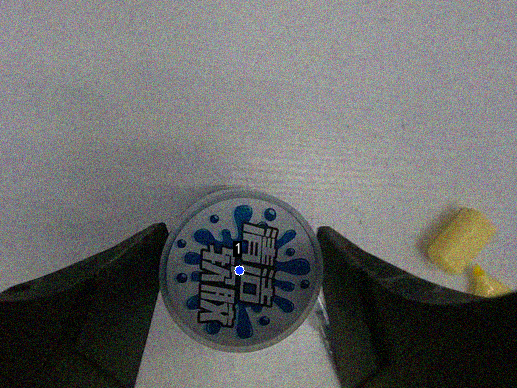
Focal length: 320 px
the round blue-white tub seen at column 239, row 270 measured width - 2.4 in
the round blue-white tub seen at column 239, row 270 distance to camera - 4.8 in
